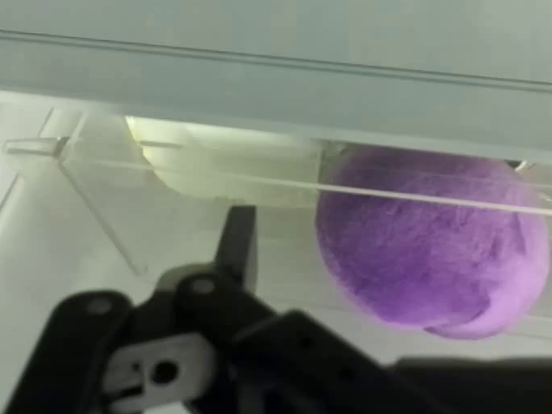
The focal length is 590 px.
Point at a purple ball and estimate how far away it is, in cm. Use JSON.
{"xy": [425, 255], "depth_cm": 18.0}
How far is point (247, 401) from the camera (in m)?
0.10
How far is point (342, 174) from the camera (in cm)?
19.4
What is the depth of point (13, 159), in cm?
20.0
